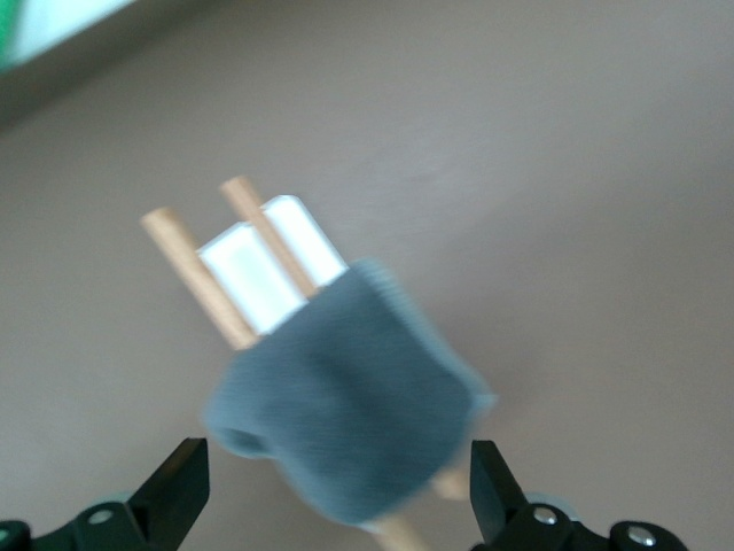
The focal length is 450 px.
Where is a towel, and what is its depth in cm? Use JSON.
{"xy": [356, 396], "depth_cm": 18.0}
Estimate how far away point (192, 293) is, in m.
0.363
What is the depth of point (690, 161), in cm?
38.2
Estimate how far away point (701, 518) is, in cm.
37.7
